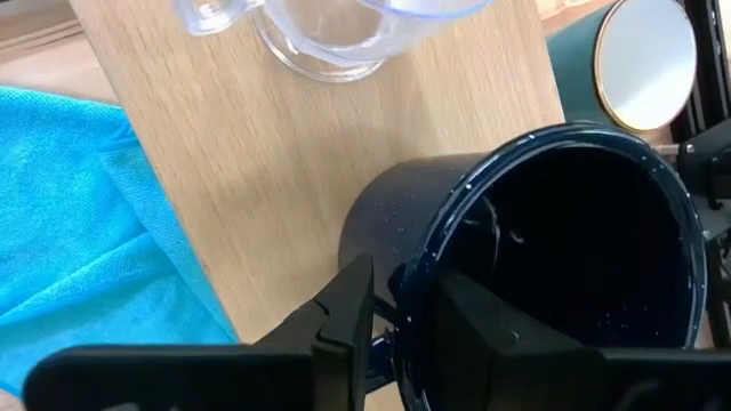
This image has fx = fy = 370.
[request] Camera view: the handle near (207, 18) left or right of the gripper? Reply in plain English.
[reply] With respect to the fingers, the handle near (207, 18) is located on the left.
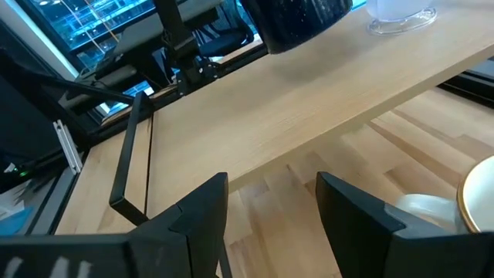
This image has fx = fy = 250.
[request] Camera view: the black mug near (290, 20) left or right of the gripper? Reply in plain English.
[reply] With respect to the fingers, the black mug near (290, 20) is located on the right.
